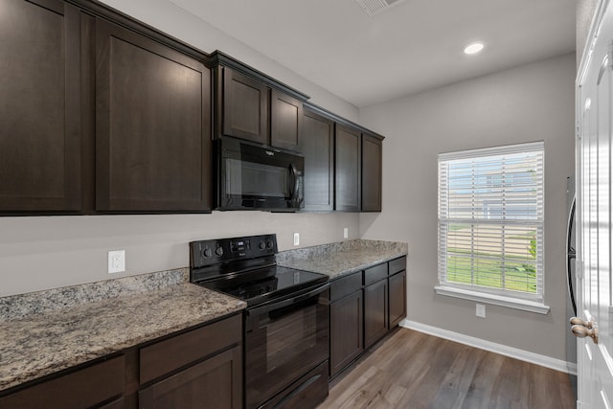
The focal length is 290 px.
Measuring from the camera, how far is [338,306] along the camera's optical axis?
93.0 inches

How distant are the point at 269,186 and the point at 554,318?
2.81m

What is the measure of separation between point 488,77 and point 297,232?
250cm

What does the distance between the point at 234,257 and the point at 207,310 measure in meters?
0.79

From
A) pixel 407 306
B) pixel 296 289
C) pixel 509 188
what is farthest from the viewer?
pixel 407 306

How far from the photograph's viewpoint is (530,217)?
2729 millimetres

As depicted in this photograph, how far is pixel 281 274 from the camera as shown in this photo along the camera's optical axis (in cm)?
225

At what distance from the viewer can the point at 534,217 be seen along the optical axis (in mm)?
2705

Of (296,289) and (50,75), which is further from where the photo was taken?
(296,289)

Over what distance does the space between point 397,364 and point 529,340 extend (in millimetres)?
1266

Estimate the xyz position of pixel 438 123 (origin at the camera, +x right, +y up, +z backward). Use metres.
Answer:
(1.48, 0.92, -3.24)

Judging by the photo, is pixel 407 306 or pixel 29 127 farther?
pixel 407 306

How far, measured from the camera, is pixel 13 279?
4.47ft

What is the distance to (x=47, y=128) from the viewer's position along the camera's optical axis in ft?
3.94

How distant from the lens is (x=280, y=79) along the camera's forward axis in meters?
2.76

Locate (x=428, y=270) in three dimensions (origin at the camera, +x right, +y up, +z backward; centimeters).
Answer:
(140, -76, -331)

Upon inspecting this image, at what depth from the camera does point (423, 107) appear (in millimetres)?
3346

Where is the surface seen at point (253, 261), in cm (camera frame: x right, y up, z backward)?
(-43, -47, -236)

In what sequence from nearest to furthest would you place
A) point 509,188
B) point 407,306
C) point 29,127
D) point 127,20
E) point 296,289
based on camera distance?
point 29,127 < point 127,20 < point 296,289 < point 509,188 < point 407,306

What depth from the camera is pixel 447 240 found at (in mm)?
3221

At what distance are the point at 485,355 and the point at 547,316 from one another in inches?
26.4

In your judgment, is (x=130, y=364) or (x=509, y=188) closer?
(x=130, y=364)

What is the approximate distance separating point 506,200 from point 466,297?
42.1 inches
